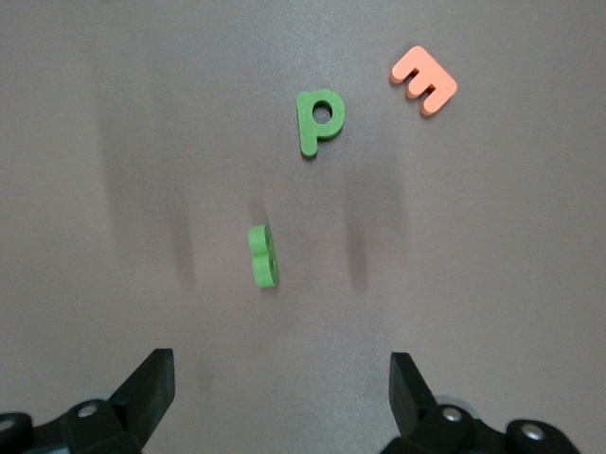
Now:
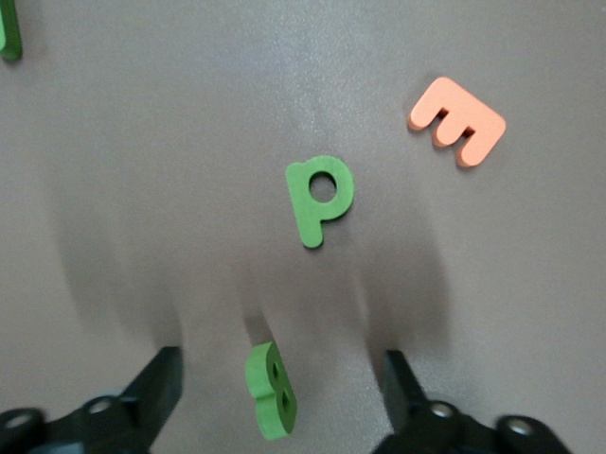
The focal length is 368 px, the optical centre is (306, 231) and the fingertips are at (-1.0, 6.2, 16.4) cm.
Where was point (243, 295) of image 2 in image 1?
[250, 188]
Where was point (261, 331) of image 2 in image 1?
[261, 216]
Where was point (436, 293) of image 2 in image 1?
[397, 206]
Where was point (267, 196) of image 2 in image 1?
[279, 116]
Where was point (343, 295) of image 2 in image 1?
[326, 198]
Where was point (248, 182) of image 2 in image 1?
[267, 103]
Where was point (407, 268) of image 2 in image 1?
[377, 183]
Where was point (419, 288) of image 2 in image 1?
[386, 200]
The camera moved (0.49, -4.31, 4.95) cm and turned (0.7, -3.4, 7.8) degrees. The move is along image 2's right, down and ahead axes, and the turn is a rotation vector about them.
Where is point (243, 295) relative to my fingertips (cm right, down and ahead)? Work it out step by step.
Match in image 1: (250, 188)
Lens distortion: small
With the camera's turn undone = (250, 188) rotated by (-0.7, 3.4, -7.8) degrees = (267, 199)
Shift in y = 199 - 295 = -96 px
Pixels from centre = 199 - 231 = -32 px
Depth = (focal length * move down - pixels from centre * move ahead) / shift = (368 * (-4.31) - (-32) * 4.95) / (-96) = (-1586.08 - (-158.4)) / (-96) = -1427.68 / (-96) = 14.9 cm
Right of the camera = (x - centre x) * depth / focal length = (243 - 306) * 14.9 / 368 = -2.6 cm
Down from the camera = (y - centre y) * depth / focal length = (295 - 231) * 14.9 / 368 = 2.6 cm
From the fingertips = (right, down, depth) - fingertips = (-2.6, 2.6, 14.9) - (-1.0, 6.2, 16.4) = (-1.6, -3.6, -1.5) cm
Between the fingers? no
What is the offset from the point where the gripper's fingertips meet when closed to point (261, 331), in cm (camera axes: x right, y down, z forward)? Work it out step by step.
Match in image 1: (261, 216)
Lens distortion: small
With the camera's turn undone = (261, 216) rotated by (-0.7, 3.4, -7.8) degrees = (282, 225)
Shift in y = 225 - 331 = -106 px
Pixels from centre = 225 - 231 = -6 px
Depth = (focal length * move down - pixels from centre * move ahead) / shift = (368 * (-4.31) - (-6) * 4.95) / (-106) = (-1586.08 - (-29.7)) / (-106) = -1556.38 / (-106) = 14.7 cm
Right of the camera = (x - centre x) * depth / focal length = (261 - 306) * 14.7 / 368 = -1.8 cm
Down from the camera = (y - centre y) * depth / focal length = (331 - 231) * 14.7 / 368 = 4.0 cm
From the fingertips = (right, down, depth) - fingertips = (-1.8, 4.0, 14.7) - (-1.0, 6.2, 16.4) = (-0.8, -2.2, -1.7) cm
Between the fingers? no
